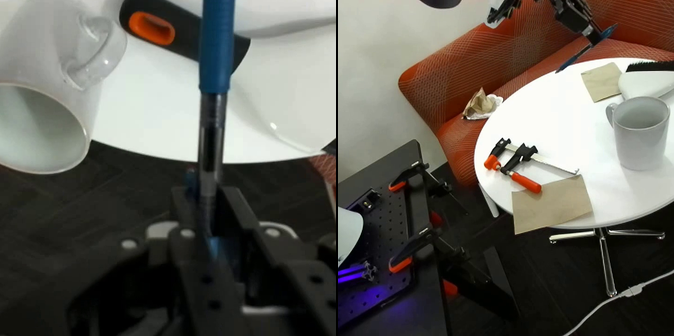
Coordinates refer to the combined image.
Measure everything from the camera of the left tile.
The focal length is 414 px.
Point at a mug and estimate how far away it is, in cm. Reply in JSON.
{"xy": [41, 45], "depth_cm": 28.0}
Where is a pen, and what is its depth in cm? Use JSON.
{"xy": [216, 40], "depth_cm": 13.8}
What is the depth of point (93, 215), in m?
2.006
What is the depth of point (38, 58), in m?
0.270
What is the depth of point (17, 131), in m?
0.335
